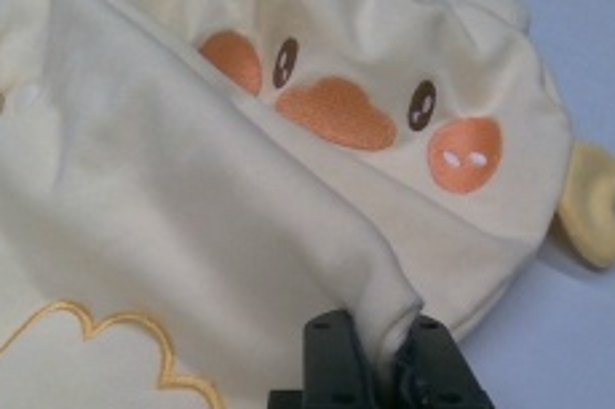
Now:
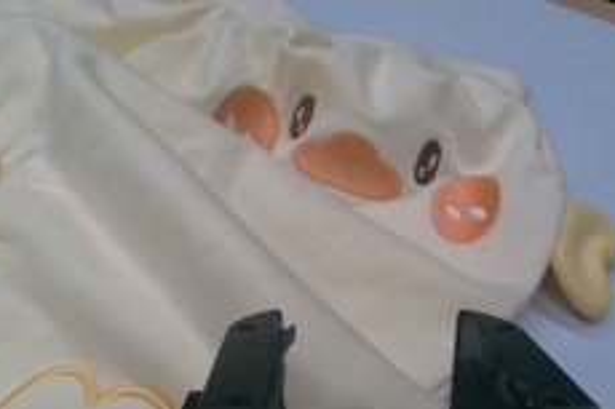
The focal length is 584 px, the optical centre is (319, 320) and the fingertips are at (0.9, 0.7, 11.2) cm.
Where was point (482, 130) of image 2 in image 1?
[480, 66]
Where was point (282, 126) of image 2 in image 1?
[265, 75]
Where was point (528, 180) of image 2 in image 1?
[530, 120]
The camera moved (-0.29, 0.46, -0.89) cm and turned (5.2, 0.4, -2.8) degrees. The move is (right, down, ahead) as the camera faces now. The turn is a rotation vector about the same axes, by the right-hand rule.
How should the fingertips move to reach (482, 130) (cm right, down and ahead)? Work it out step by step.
Match in image 1: (480, 66)
Lens distortion: small
Corrected for the turn = (480, 66) rotated by (-5.2, -0.4, 2.8) degrees = (481, 135)
Disparity in y = 135 - 130 = 5 px, too small to triangulate
Estimated depth ≈ 21.0 cm
Right of the camera = (x - centre x) · depth / focal length = (482 - 319) · 21.0 / 584 = 5.9 cm
Down from the camera = (y - centre y) · depth / focal length = (130 - 320) · 21.0 / 584 = -6.8 cm
From the fingertips = (right, down, depth) - fingertips = (5.9, -6.8, 21.0) - (0.9, 0.7, 11.2) = (5.0, -7.5, 9.8) cm
Between the fingers? no
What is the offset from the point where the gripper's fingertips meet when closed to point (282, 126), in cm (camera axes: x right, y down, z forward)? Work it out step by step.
Match in image 1: (265, 75)
Lens distortion: small
Corrected for the turn = (265, 75) rotated by (-5.2, -0.4, 2.8) degrees = (273, 133)
Disparity in x = 273 - 282 = -9 px, too small to triangulate
Estimated depth ≈ 21.7 cm
Right of the camera = (x - centre x) · depth / focal length = (282 - 319) · 21.7 / 584 = -1.4 cm
Down from the camera = (y - centre y) · depth / focal length = (126 - 320) · 21.7 / 584 = -7.2 cm
From the fingertips = (right, down, depth) - fingertips = (-1.4, -7.2, 21.7) - (0.9, 0.7, 11.2) = (-2.3, -7.9, 10.5) cm
Between the fingers? no
